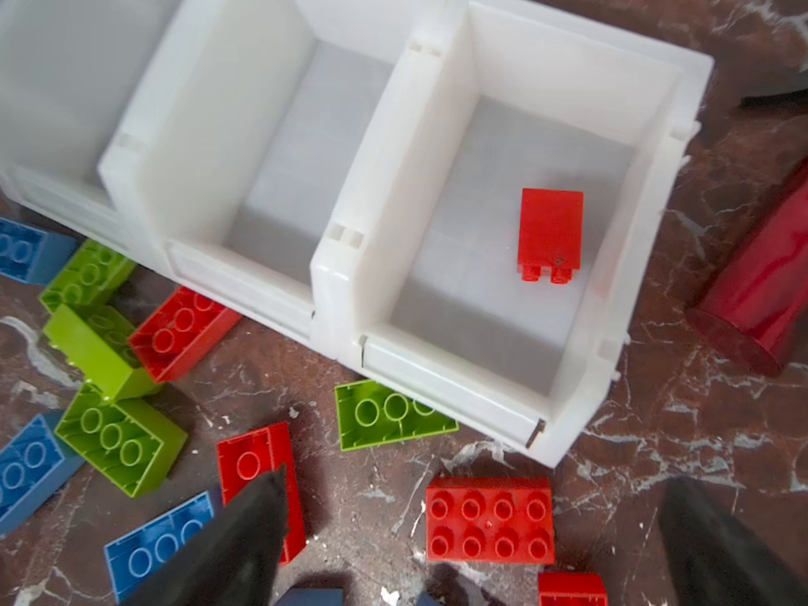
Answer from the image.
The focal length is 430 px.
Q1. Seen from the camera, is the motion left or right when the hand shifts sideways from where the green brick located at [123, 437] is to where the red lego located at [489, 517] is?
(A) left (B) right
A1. (B) right

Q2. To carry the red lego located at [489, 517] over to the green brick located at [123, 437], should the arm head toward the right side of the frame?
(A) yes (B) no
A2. (B) no

